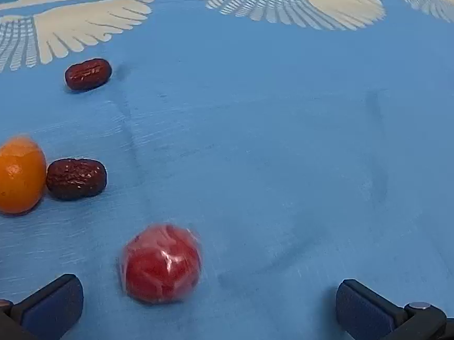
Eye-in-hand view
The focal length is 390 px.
Operator: Which of these is closer to the viewer: the blue cloth seen at [327, 156] or the dark red date seen at [93, 73]?
Robot: The blue cloth.
Operator: how wide is the red fruit seen at [162, 262], more than 6 centimetres?
Robot: No.
Operator: I'd like the distance from the camera to the red fruit seen at [162, 262]. I need it in centimetres. Write numbers in words.
Robot: Fourteen centimetres.
